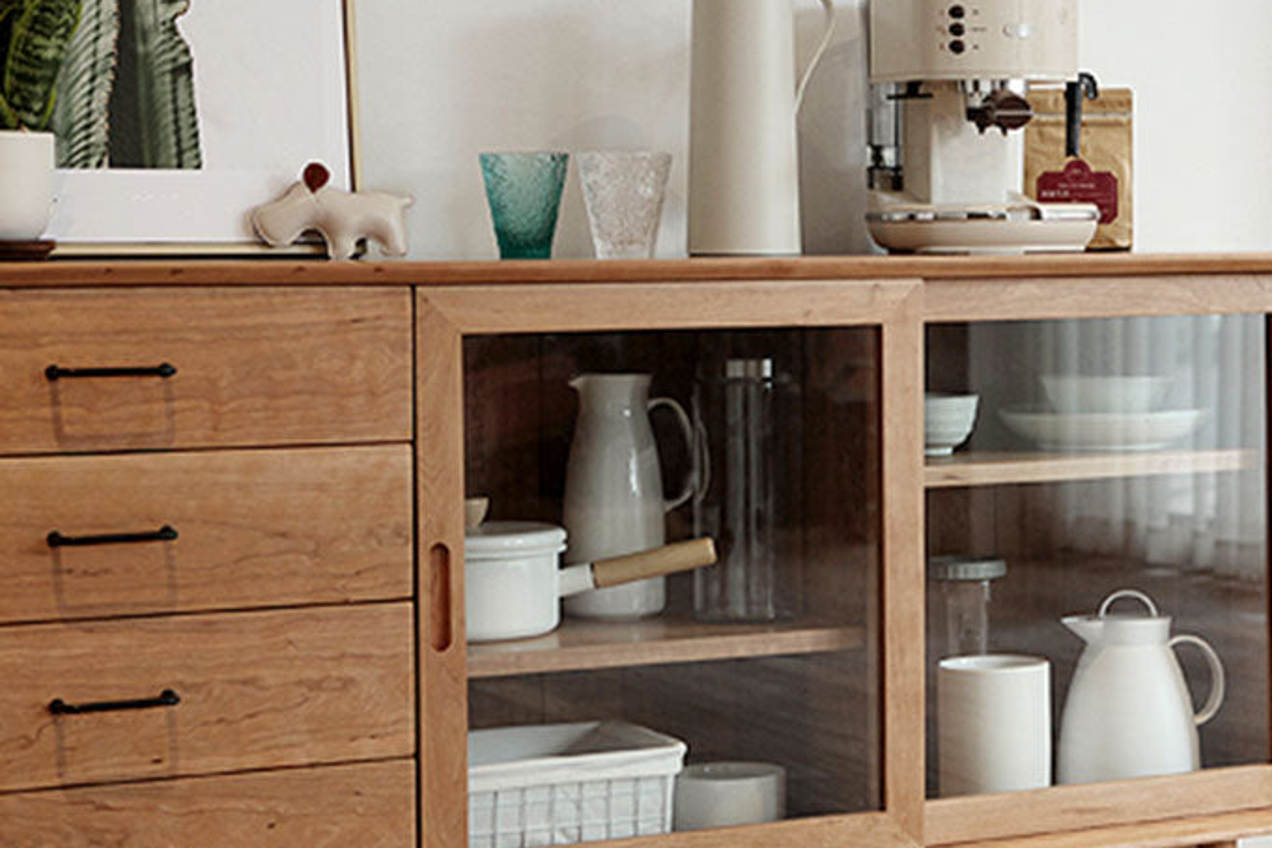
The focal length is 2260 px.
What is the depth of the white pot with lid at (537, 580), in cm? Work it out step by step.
Opposite edges: (463, 563), (716, 563)
Actual size ≈ 24.7 cm
Size in the image = 716 - 463 = 253 px
Depth = focal length * actual size / size in the image = 2260 * 24.7 / 253 = 220.6 cm
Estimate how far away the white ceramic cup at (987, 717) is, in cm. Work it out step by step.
Opposite edges: (993, 654), (993, 794)
Actual size ≈ 14.9 cm
Size in the image = 794 - 654 = 140 px
Depth = focal length * actual size / size in the image = 2260 * 14.9 / 140 = 240.5 cm
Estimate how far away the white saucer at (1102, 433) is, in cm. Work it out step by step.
Opposite edges: (1004, 424), (1201, 421)
Actual size ≈ 21.5 cm
Size in the image = sqrt((1201 - 1004)^2 + (424 - 421)^2) = 197 px
Depth = focal length * actual size / size in the image = 2260 * 21.5 / 197 = 246.6 cm
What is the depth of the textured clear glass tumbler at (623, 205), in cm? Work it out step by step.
Opposite edges: (623, 150), (623, 260)
Actual size ≈ 11.8 cm
Size in the image = 260 - 150 = 110 px
Depth = focal length * actual size / size in the image = 2260 * 11.8 / 110 = 242.4 cm
